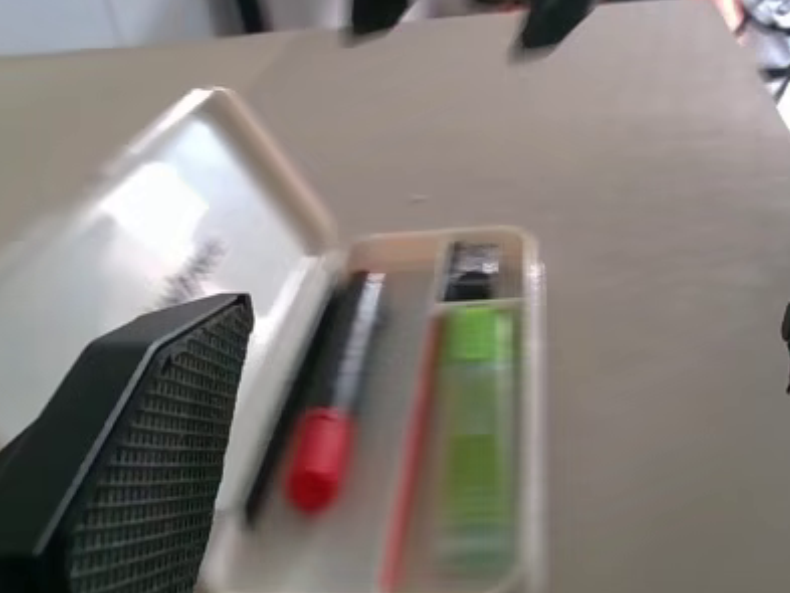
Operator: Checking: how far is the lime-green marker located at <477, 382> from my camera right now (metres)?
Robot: Looks like 0.286 metres.
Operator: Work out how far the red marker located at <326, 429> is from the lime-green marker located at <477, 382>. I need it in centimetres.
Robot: Straight line: 5.6 centimetres.
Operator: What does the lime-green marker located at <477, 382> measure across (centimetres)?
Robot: It's about 2.2 centimetres across.
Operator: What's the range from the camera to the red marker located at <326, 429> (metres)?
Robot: 0.265 metres.
